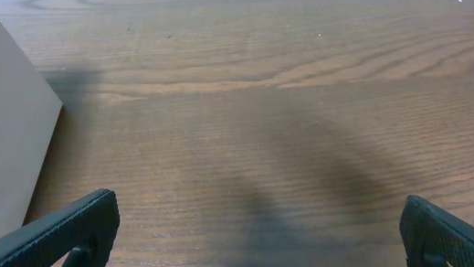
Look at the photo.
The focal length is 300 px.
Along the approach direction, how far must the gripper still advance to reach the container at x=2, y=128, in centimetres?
Still 11.3 centimetres.
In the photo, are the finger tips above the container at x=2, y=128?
No.
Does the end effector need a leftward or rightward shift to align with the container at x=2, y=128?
Going by the photo, left.
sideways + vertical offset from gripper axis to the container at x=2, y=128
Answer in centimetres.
Move the gripper 18.3 centimetres to the left and 3.0 centimetres down.
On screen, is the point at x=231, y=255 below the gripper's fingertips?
Yes.
